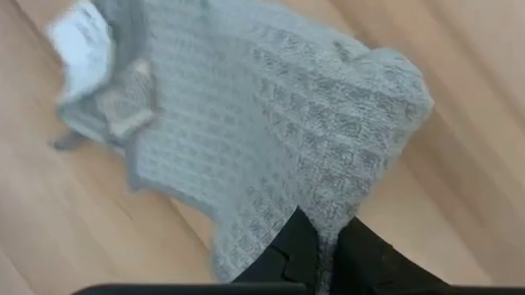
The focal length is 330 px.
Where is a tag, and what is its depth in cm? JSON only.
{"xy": [80, 32], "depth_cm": 17.5}
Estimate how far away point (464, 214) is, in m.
0.157
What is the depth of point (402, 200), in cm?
16.3
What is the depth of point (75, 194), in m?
0.215
